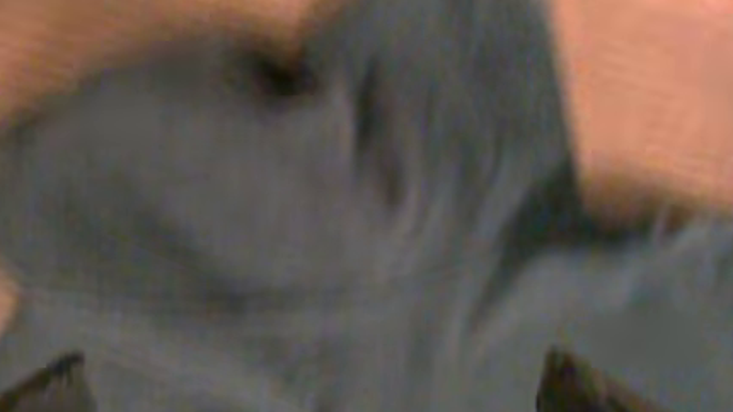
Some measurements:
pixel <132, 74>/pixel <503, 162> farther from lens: pixel <503, 162>
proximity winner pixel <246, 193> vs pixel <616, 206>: pixel <246, 193>
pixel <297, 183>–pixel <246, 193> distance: 2.0 cm
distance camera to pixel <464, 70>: 22.7 cm
